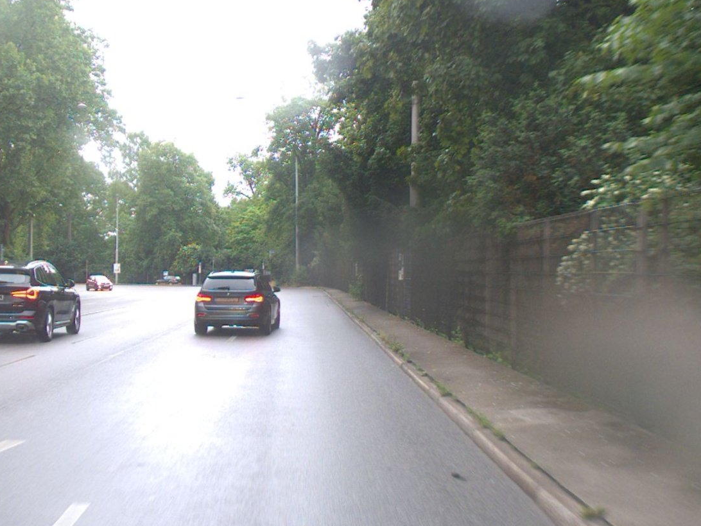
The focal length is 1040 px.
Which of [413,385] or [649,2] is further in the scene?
[413,385]

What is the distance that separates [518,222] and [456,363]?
2.26 m

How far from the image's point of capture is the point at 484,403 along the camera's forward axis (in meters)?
10.9

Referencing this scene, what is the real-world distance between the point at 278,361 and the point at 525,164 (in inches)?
204

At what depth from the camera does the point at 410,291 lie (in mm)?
27794

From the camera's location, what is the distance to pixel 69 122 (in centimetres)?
6890

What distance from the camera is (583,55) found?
1559cm

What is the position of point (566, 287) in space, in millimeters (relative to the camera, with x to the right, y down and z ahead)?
(2463, 264, 11937)

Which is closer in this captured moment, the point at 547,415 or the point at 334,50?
the point at 547,415

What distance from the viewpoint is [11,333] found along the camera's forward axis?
2018cm

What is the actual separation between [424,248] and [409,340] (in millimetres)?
5054

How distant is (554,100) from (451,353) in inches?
169

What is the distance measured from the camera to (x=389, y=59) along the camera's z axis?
19.8 meters

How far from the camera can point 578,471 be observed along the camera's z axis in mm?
7272

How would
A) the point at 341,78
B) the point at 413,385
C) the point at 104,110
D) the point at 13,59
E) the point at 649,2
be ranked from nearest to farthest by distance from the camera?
the point at 649,2 → the point at 413,385 → the point at 341,78 → the point at 13,59 → the point at 104,110

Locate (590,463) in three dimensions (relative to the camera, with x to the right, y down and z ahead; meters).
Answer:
(1.73, 1.38, 7.53)

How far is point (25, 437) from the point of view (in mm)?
9220

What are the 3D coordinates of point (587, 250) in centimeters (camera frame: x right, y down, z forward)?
(294, -15, 1301)

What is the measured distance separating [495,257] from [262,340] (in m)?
7.47

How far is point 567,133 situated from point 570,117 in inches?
9.9

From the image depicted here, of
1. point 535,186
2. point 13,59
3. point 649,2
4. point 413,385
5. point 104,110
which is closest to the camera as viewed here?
point 649,2

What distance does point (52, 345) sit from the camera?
798 inches

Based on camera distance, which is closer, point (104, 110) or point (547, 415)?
point (547, 415)
